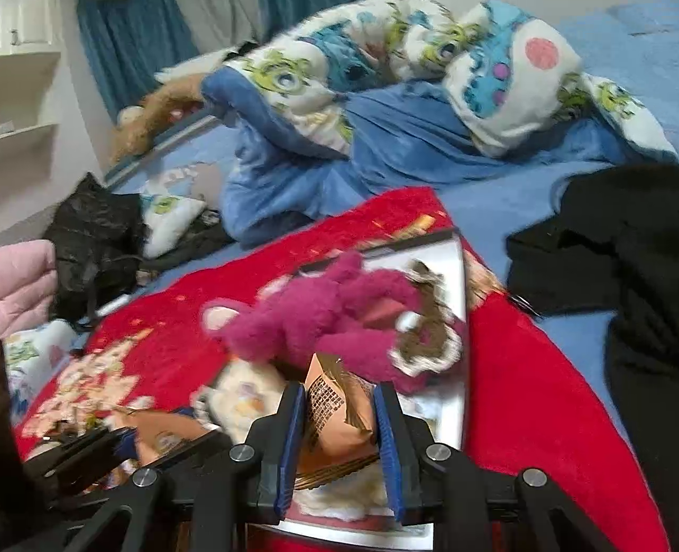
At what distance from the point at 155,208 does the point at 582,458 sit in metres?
1.477

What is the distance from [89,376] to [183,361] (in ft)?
0.965

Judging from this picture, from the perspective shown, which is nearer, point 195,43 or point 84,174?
point 84,174

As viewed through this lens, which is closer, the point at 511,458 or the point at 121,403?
the point at 511,458

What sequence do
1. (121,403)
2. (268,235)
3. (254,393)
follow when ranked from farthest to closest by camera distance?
(268,235) → (121,403) → (254,393)

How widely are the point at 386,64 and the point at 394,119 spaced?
352mm

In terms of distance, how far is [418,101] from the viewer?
2.395 ft

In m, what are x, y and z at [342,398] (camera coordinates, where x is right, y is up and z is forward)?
(0.001, -0.039, 0.098)

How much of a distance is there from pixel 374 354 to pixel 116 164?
1.651 metres

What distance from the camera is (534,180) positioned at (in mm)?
537

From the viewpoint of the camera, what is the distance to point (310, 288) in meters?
0.257

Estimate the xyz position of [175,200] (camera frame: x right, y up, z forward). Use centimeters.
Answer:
(-70.2, 34.0, 125.2)

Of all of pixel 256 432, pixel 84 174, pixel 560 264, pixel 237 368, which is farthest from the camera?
pixel 84 174

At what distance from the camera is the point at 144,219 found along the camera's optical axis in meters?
1.176

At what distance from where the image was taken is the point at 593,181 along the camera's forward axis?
28.9 cm

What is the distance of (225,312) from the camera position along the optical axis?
12.86 inches

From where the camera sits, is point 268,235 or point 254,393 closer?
point 254,393

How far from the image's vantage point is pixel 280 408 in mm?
94

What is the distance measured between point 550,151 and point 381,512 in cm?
76.9

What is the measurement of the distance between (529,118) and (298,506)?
2.491 feet

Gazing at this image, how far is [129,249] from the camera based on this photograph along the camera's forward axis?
1.091 metres

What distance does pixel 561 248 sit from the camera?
29.6 centimetres

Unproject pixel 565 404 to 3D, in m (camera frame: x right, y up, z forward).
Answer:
(0.133, -0.071, 0.146)
